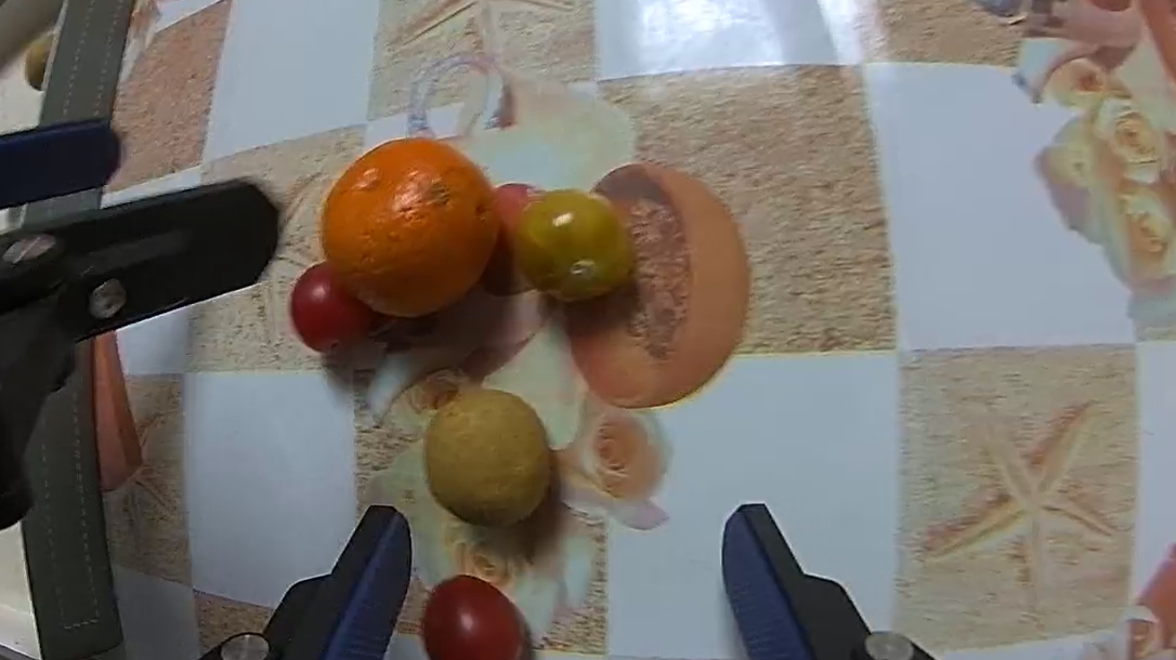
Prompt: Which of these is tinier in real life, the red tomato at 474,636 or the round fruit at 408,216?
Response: red tomato

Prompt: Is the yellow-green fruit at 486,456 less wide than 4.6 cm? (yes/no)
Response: yes

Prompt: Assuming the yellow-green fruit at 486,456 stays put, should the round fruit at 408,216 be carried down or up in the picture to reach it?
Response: down

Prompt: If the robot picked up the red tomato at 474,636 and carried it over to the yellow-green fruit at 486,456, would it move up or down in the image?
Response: up

